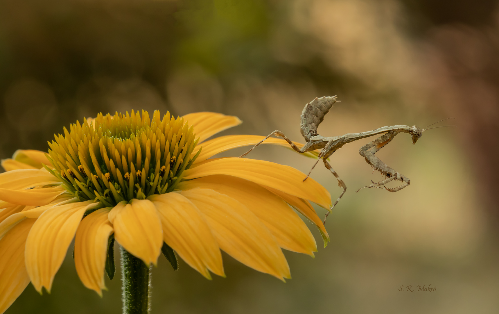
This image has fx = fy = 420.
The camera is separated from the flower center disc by 7.9 cm.
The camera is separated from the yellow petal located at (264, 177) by 7.8 cm.
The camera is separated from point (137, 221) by 6.7 cm.
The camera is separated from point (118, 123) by 9.0 cm.
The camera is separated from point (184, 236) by 6.6 cm.
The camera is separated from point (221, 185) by 8.1 cm.
